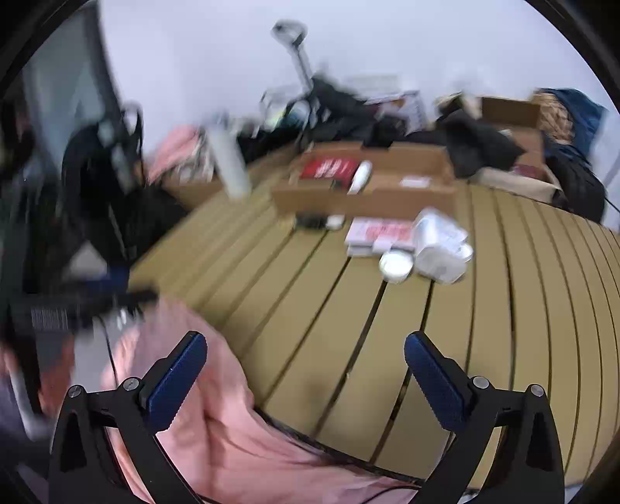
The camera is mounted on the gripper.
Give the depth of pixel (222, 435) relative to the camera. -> 16.0 cm
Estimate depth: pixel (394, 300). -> 26.2 cm
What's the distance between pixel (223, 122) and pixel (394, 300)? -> 49.5 cm
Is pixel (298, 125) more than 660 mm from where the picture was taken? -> yep
